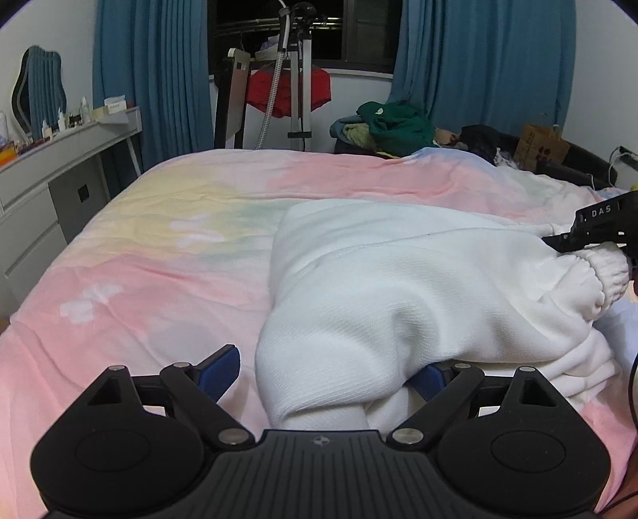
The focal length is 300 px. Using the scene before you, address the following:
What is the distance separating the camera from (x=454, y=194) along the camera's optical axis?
0.50 metres

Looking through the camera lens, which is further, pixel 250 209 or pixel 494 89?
pixel 494 89

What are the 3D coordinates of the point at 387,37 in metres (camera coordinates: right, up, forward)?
(0.423, 1.591, 1.443)

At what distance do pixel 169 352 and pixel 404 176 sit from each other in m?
0.50

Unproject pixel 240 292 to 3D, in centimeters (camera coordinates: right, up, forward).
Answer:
(-7.0, -1.1, 24.8)

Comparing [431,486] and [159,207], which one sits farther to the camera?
[159,207]

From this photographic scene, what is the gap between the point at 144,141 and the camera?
5.236ft

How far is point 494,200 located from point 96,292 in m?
0.62

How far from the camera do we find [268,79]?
1.18 meters

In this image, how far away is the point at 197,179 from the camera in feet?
1.51

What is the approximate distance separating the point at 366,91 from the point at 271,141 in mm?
679

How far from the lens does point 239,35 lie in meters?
1.63

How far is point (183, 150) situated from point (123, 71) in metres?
0.79

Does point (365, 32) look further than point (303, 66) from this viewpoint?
Yes

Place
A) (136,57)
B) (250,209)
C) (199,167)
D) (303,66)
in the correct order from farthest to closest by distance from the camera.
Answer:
1. (136,57)
2. (303,66)
3. (199,167)
4. (250,209)

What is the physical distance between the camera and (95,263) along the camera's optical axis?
27.0cm

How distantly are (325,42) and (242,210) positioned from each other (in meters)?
1.90

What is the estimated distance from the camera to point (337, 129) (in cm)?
150.8

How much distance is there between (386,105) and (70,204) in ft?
6.55

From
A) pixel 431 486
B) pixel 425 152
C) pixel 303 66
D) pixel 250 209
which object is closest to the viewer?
pixel 431 486

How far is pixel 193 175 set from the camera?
473mm

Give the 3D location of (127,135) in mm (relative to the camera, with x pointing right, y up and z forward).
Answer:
(-1167, 869, 1352)

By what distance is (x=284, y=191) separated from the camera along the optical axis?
43.7 cm
